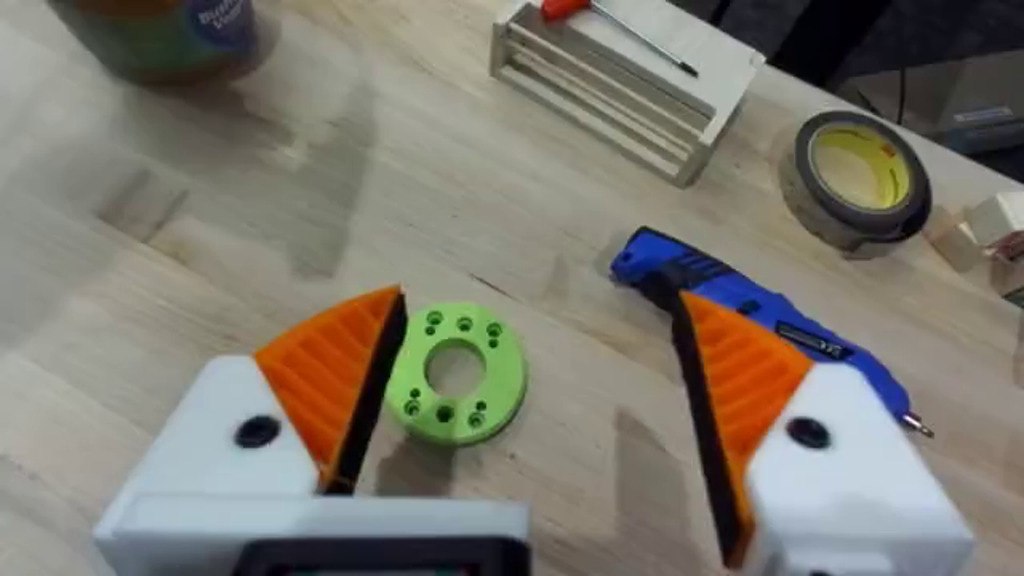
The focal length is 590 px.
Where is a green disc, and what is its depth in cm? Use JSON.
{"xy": [450, 421], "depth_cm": 34.2}
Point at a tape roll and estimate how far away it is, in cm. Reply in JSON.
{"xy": [855, 178], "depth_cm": 47.6}
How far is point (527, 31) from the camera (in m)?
0.433
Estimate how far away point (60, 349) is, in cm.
35.0
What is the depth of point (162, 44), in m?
0.389
